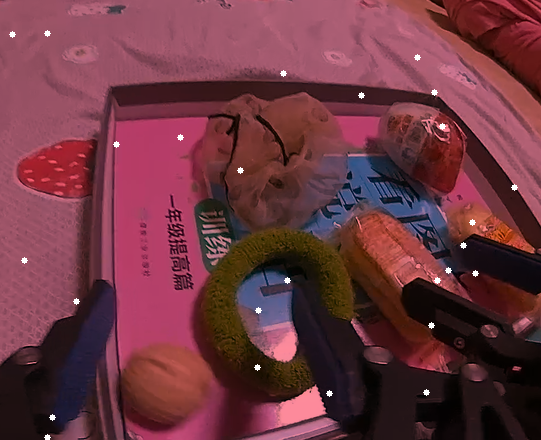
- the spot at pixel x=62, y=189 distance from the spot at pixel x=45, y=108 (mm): 93
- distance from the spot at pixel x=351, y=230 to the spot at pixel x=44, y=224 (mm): 168
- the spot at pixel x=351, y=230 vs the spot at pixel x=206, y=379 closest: spot at pixel x=206, y=379
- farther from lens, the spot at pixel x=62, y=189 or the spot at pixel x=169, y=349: spot at pixel x=62, y=189
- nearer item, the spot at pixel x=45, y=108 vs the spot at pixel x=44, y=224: spot at pixel x=44, y=224
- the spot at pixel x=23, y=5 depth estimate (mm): 344
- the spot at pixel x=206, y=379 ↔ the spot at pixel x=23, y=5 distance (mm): 554
